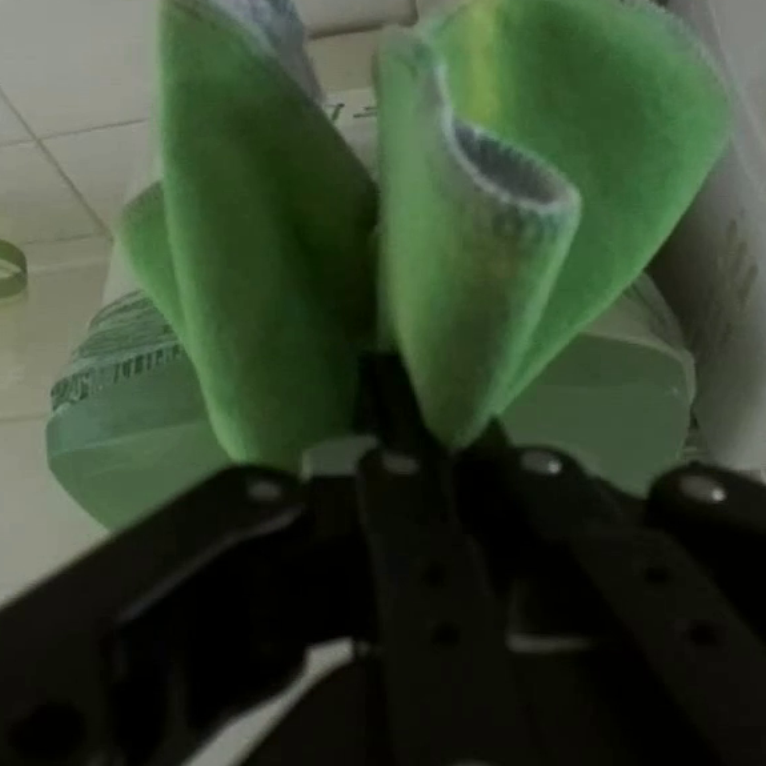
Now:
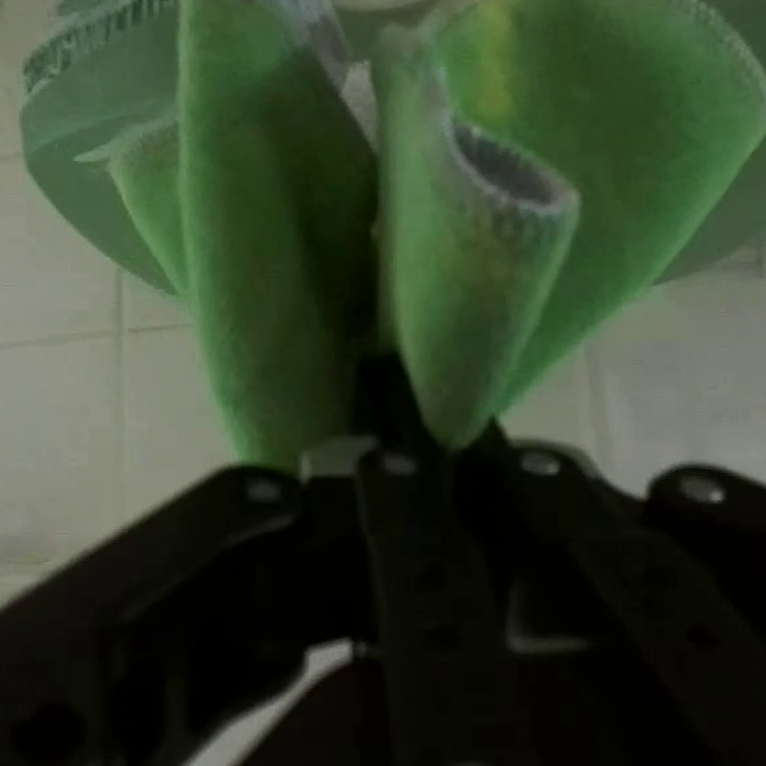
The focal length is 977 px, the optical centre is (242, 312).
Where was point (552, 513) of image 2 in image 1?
on the gripper
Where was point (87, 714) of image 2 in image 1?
on the gripper
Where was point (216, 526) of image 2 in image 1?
on the gripper
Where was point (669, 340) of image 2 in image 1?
hidden
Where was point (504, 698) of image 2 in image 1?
on the gripper
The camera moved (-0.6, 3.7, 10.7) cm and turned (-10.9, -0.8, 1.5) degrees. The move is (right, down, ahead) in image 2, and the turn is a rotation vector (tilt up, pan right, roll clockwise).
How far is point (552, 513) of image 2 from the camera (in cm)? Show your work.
In image 1: it moves with the camera, so can't triangulate
Estimated depth ≈ 11.6 cm
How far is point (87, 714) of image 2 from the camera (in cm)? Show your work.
In image 1: it moves with the camera, so can't triangulate
Estimated depth ≈ 8.7 cm
